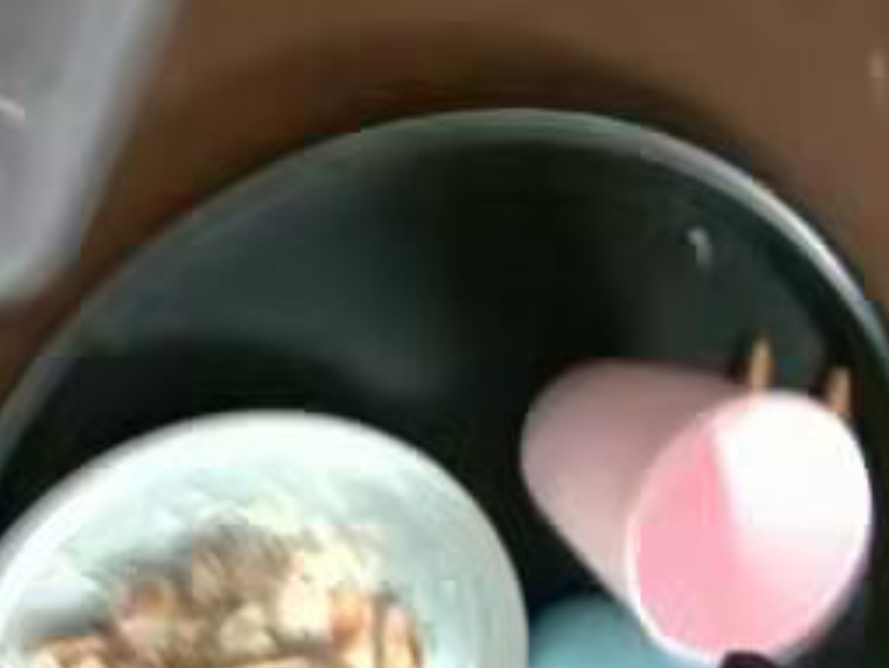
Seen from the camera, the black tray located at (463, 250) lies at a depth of 365 millimeters.
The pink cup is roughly 102 millimeters across.
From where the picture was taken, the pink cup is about 304 millimeters away.
